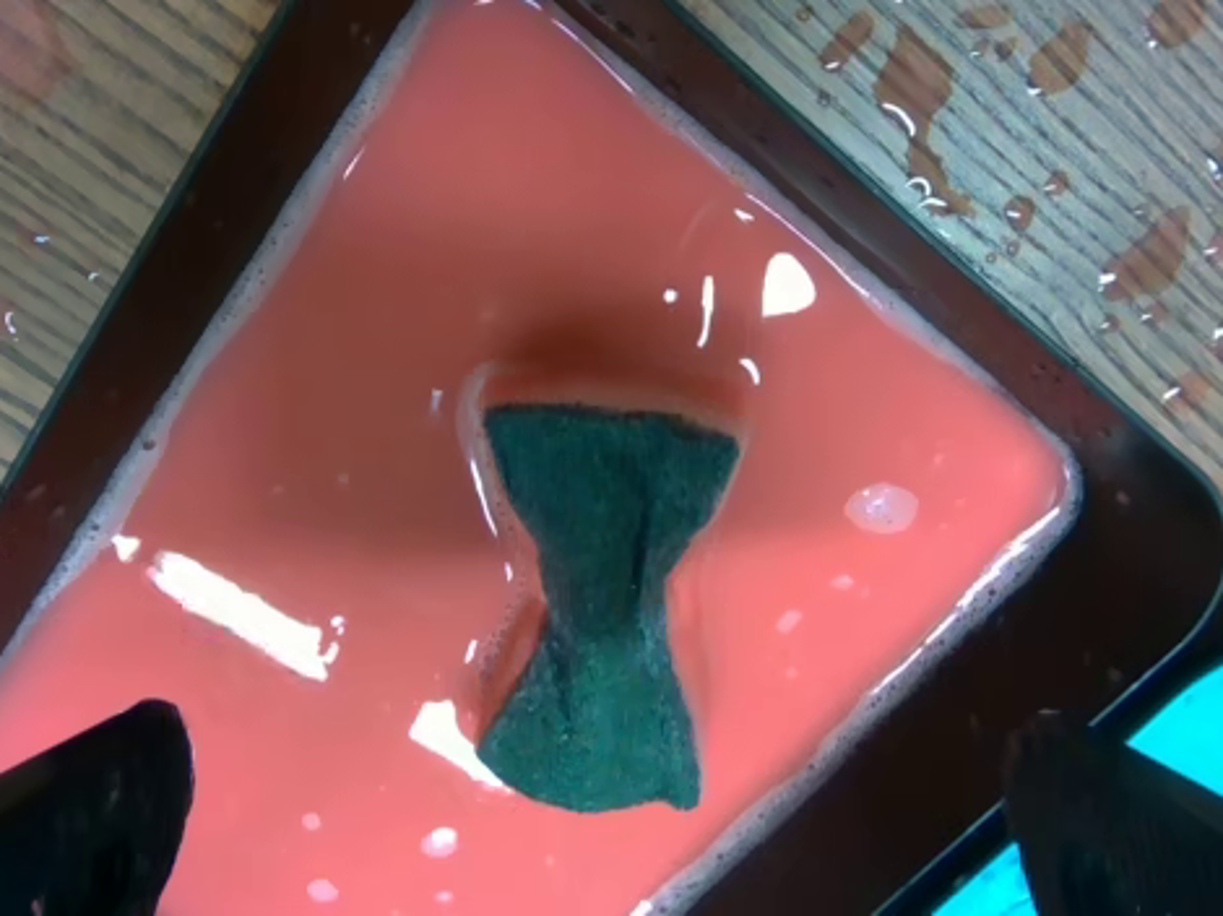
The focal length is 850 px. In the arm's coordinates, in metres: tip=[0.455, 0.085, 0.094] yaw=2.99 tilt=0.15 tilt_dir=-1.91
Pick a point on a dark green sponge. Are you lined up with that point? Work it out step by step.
Dark green sponge: at (597, 605)
Where the gripper would land: (586, 518)
Gap right in the image ≈ 0.003 m
Gap up in the image ≈ -0.020 m
Image right, in the arm's axes = (cos(yaw), sin(yaw)) = (cos(2.99), sin(2.99)) = (-0.989, 0.151)
Image up, in the arm's axes = (-sin(yaw), cos(yaw)) = (-0.151, -0.989)
Move = gap right × image right + gap up × image up = 0.003 × (-0.989, 0.151) + (-0.020) × (-0.151, -0.989) = (0.000, 0.020) m
New position = tip + move = (0.455, 0.085) + (0.000, 0.020) = (0.455, 0.105) m
Distance to move = √(0.000² + 0.020²) = 0.02000 m
Lined up (within 0.02 m)? 0.02000 ≥ 0.02, so no
